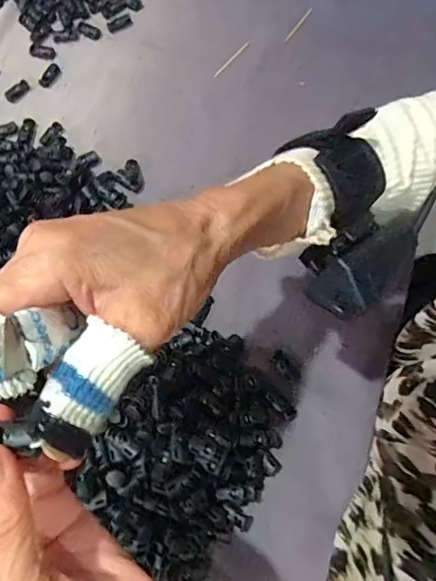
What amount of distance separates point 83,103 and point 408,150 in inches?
13.43

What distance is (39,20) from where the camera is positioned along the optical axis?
52.1 cm

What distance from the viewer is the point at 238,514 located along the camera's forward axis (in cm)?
37.6

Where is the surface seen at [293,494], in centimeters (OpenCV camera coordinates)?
(5.2, 14.9, 39.6)

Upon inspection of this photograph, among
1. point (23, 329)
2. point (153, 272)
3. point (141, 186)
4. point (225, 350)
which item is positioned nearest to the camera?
point (23, 329)

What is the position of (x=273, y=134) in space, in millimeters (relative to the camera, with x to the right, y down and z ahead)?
(55, -163, 514)

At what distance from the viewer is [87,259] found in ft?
0.57

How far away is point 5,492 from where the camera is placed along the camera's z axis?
0.16m

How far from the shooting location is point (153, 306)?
176 mm

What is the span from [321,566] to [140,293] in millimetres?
293

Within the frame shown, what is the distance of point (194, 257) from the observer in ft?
0.63

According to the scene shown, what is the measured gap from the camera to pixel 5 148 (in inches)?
17.94

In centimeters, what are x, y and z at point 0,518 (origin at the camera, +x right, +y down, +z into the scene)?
(-6.8, 7.0, 15.4)

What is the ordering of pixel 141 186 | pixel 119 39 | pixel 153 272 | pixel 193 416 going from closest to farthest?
pixel 153 272 → pixel 193 416 → pixel 141 186 → pixel 119 39

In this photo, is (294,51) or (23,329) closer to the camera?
(23,329)

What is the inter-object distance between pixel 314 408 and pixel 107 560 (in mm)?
251

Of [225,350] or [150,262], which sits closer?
[150,262]

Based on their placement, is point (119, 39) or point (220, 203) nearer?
point (220, 203)

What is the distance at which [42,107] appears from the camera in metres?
0.48

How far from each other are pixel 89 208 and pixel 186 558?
285mm

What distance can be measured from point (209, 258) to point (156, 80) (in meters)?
0.38

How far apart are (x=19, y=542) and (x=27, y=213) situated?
0.31m

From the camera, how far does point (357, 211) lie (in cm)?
27.3
